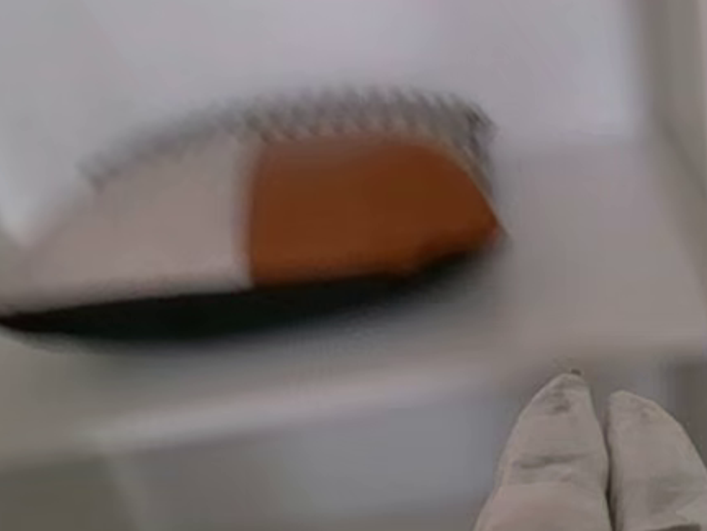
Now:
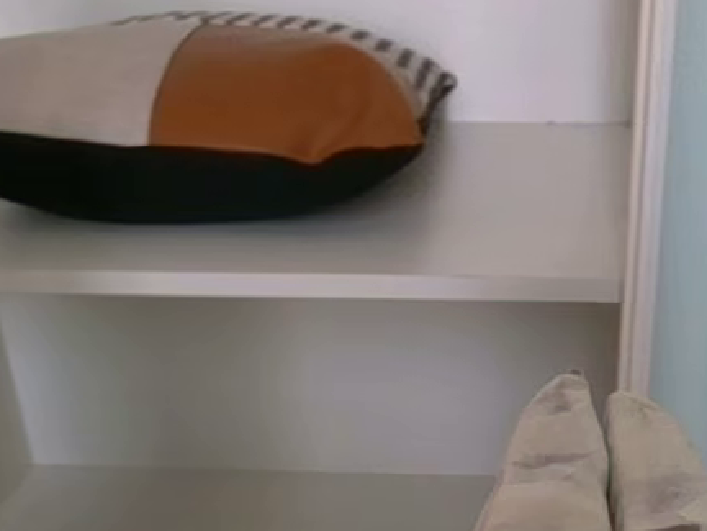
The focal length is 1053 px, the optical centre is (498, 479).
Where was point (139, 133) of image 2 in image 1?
[242, 276]
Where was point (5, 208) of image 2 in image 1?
[108, 347]
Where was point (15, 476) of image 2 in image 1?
out of view
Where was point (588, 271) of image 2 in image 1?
[674, 314]
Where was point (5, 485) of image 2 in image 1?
out of view
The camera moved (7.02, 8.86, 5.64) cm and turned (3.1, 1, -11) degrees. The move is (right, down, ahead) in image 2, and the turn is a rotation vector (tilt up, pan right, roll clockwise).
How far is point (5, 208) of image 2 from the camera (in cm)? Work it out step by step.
In image 1: (108, 347)
Lens distortion: small
Corrected for the turn = (108, 347) rotated by (-3.1, -1, 11) degrees = (117, 330)
Disparity in y = 330 − 208 = 122 px
Pixels from centre = 330 − 479 = -149 px
Depth = (focal length × move down − pixels from centre × move ahead) / disparity = (1053 × 8.86 − (-149) × 5.64) / 122 = (9329.58 − (-840.36)) / 122 = 10169.94 / 122 = 83.4 cm
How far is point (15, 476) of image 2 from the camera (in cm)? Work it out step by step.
In image 1: out of view, so can't triangulate
Depth ≈ 120.0 cm
